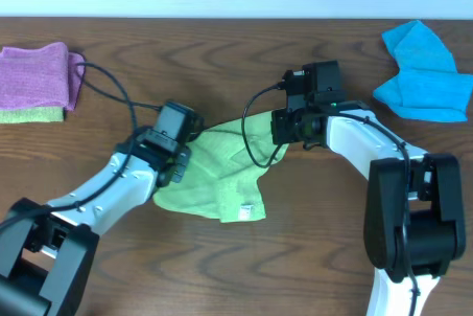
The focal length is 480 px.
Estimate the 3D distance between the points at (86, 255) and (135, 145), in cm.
23.4
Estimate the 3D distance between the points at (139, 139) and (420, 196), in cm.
45.3
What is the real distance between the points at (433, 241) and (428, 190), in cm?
7.0
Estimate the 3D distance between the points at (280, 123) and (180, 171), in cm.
21.2
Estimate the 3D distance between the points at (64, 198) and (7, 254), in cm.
8.3
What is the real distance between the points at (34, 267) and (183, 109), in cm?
31.4
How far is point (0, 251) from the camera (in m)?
0.470
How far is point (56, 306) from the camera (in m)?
0.461
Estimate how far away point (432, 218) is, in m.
0.538
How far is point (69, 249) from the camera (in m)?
0.459
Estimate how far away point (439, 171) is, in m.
0.526
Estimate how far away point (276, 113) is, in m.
0.884
